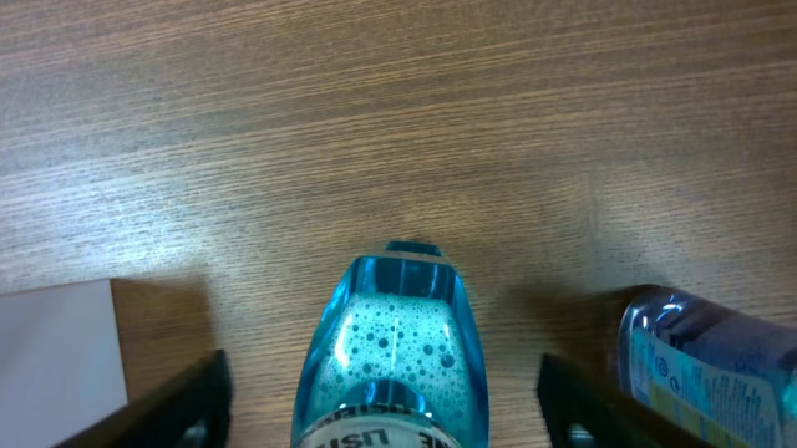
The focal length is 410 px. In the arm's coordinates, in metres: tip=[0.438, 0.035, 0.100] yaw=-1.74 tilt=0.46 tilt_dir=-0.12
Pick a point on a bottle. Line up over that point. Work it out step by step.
Bottle: pixel (706, 359)
Where the gripper would land: (401, 297)
Offset right in the picture: about 0.106 m
Offset up in the picture: about -0.011 m
Picture right, in the arm's axes = (cos(yaw), sin(yaw)) = (cos(-1.74), sin(-1.74)) = (-0.168, -0.986)
Picture up, in the arm's axes = (-sin(yaw), cos(yaw)) = (0.986, -0.168)
Move = offset right * picture right + offset up * picture up = 0.106 * (-0.168, -0.986) + (-0.011) * (0.986, -0.168) = (-0.029, -0.103) m
Goal = tip + move = (0.438, 0.035) + (-0.029, -0.103) = (0.409, -0.068) m
Length of the move = sqrt((-0.029)^2 + (-0.103)^2) = 0.107 m
Lined up before the move (within 0.02 m)? 0.107 >= 0.02, so no
